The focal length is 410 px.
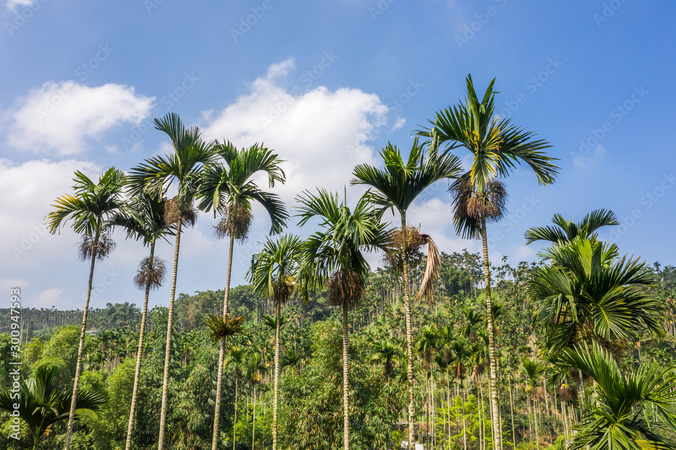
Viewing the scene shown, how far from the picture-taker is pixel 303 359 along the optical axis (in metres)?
52.8

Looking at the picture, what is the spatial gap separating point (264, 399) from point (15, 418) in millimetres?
27054

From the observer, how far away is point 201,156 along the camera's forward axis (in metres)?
17.5

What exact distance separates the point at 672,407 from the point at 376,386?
742 inches

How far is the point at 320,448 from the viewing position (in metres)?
21.2

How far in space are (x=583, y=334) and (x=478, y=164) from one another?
503 centimetres

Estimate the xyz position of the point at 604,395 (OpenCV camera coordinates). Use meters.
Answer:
(4.21, 2.69, 6.53)

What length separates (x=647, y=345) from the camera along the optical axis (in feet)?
217

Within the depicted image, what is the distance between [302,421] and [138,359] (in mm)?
8871

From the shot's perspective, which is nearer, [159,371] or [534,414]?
[159,371]

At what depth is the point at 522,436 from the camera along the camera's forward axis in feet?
174

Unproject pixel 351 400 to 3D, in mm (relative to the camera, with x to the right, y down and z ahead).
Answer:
(726, 9189, 21688)

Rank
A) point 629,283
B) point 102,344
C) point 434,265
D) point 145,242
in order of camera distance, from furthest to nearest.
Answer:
point 102,344 > point 145,242 > point 434,265 > point 629,283

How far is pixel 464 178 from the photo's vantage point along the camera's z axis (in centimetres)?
1233

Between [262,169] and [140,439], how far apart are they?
2429 cm

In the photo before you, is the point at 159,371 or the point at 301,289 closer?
the point at 301,289

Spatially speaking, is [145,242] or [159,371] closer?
[145,242]

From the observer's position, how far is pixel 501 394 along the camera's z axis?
2315 inches

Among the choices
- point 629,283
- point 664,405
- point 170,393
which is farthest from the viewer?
point 170,393

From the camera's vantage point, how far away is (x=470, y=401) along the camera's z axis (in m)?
39.3

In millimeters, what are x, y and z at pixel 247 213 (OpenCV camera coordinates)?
(-3767, -466, 17281)

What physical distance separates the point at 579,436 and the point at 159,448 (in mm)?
15367

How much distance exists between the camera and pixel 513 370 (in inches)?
2213
